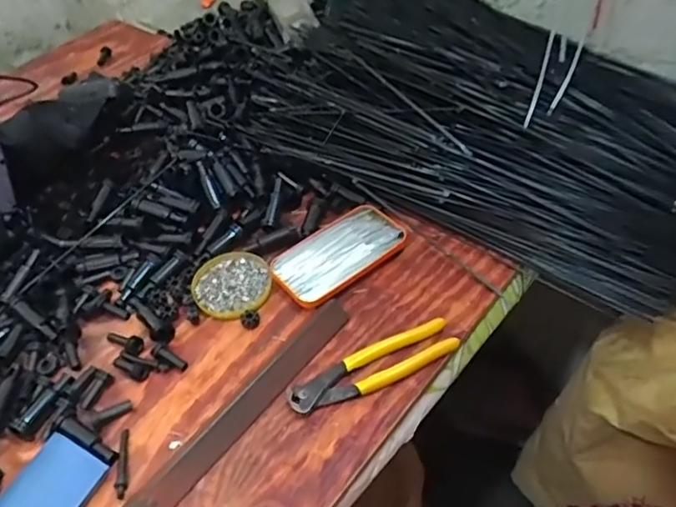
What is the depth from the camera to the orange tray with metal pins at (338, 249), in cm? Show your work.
Opposite edges: (284, 290), (393, 220)
Actual size across the line of sight ≈ 14.0 cm
Size in the image = √((393 − 284)² + (290 − 220)²) = 130 px
Focal length ≈ 590 px
Depth = focal length × actual size ÷ size in the image = 590 × 14.0 ÷ 130 = 63.5 cm
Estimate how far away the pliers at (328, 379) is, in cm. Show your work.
Opposite edges: (296, 411), (455, 337)
Actual size across the line of sight ≈ 16.2 cm
Size in the image = √((455 − 296)² + (411 − 337)²) = 175 px
Depth = focal length × actual size ÷ size in the image = 590 × 16.2 ÷ 175 = 54.6 cm
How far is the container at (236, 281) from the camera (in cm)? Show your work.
Opposite edges: (190, 285), (271, 285)
Actual size across the line of sight ≈ 8.6 cm
Size in the image = 271 − 190 = 81 px
Depth = focal length × actual size ÷ size in the image = 590 × 8.6 ÷ 81 = 62.6 cm
